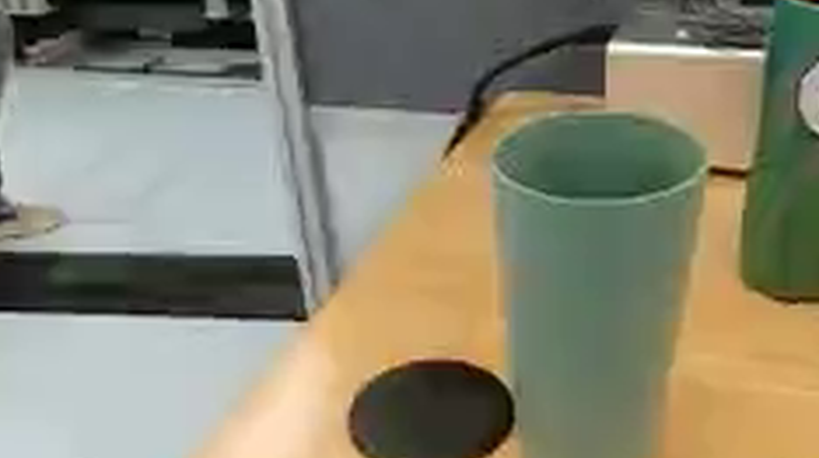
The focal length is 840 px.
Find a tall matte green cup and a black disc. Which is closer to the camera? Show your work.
Tall matte green cup: at (603, 326), depth ≈ 33.6 cm
Black disc: at (432, 414), depth ≈ 45.7 cm
Compare the depths: 33.6 < 45.7
Closer: tall matte green cup
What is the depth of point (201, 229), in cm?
208.7
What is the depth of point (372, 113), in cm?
100.1
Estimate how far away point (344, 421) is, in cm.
45.9
